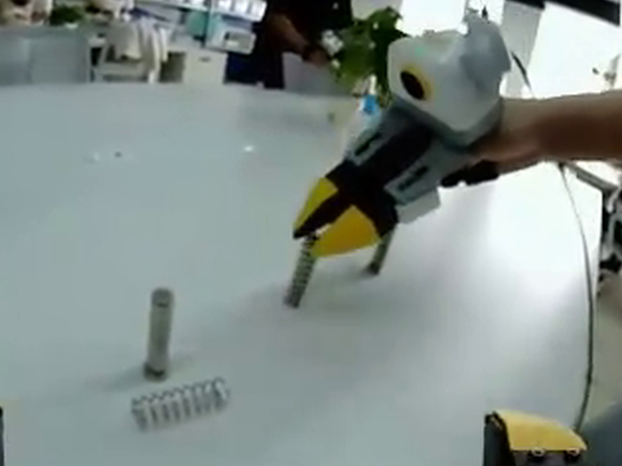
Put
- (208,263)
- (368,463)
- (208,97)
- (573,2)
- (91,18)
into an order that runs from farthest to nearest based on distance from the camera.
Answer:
(573,2) → (91,18) → (208,97) → (208,263) → (368,463)

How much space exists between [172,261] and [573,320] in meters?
0.435

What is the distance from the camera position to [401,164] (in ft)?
0.976

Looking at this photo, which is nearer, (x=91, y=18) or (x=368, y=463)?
(x=368, y=463)

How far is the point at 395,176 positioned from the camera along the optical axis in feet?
0.955

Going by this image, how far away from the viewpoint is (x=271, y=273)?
35.6cm

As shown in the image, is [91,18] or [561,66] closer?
[91,18]

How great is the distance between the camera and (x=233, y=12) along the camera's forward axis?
4.535 meters

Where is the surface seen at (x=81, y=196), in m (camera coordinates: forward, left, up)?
(0.391, 0.239, 0.038)

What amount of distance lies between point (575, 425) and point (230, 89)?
130.8cm

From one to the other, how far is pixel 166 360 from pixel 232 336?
59 millimetres

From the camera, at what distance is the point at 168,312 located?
0.203m

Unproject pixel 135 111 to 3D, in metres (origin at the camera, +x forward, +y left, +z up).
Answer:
(0.767, 0.350, 0.247)

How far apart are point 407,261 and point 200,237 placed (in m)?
0.217

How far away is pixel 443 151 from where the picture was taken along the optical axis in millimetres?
282

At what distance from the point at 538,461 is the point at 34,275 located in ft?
1.041

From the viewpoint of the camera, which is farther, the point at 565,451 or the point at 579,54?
the point at 579,54

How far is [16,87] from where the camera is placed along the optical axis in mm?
801

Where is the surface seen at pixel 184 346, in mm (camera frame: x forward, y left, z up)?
(250, 79, -73)

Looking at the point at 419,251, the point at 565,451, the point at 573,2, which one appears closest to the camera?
the point at 565,451

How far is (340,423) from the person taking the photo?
22.7cm

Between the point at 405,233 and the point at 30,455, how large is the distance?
0.456m

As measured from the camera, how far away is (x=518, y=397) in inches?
10.91
